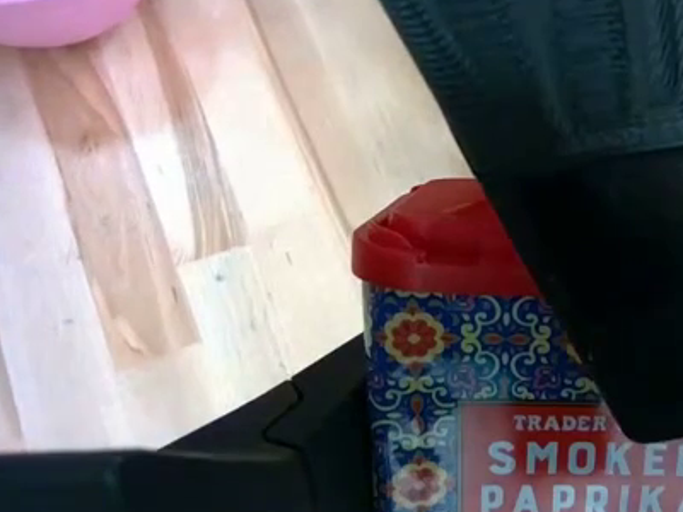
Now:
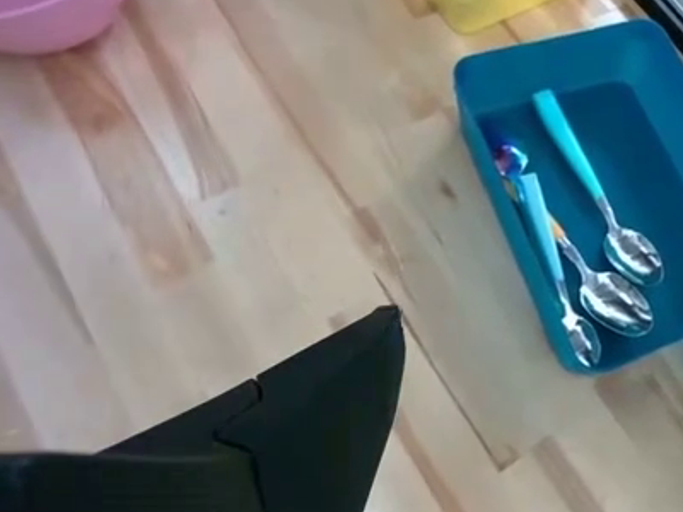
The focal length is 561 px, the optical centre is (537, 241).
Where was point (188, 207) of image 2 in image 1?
[177, 266]
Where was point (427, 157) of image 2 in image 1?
hidden
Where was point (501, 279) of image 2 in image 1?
hidden
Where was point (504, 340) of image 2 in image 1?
hidden
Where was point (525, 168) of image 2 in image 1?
hidden
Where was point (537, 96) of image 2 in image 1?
hidden
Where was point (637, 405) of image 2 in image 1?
out of view
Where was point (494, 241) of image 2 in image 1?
hidden
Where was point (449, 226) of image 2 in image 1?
hidden
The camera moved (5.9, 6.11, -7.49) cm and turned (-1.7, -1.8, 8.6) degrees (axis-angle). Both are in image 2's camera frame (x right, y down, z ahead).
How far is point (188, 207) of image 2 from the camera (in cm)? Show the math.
In image 1: (177, 266)
Lens distortion: small
Without the rotation = (177, 266) rotated by (1.7, 1.8, -8.6) degrees = (208, 300)
Shift in y = 300 - 207 = 93 px
Pixels from centre = 300 - 241 = 59 px
Depth = (focal length × move down - pixels from centre × move ahead) / shift = (561 × 6.11 - 59 × (-7.49)) / 93 = (3427.71 - (-441.91)) / 93 = 3869.62 / 93 = 41.6 cm
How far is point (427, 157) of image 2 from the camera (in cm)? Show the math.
In image 1: hidden, so can't triangulate
Depth by eye ≈ 45.8 cm
